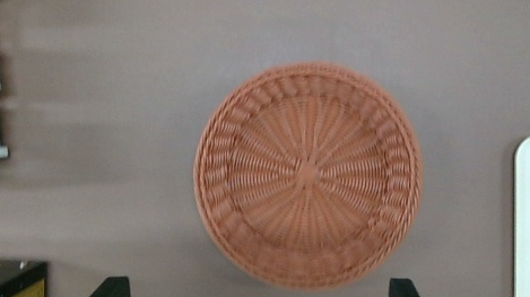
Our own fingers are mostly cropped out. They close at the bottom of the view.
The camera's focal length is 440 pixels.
gripper advance to level with the basket located at (309,168): 43.6 cm.
the basket located at (309,168) L-R distance from jaws: Right 3.3 cm.
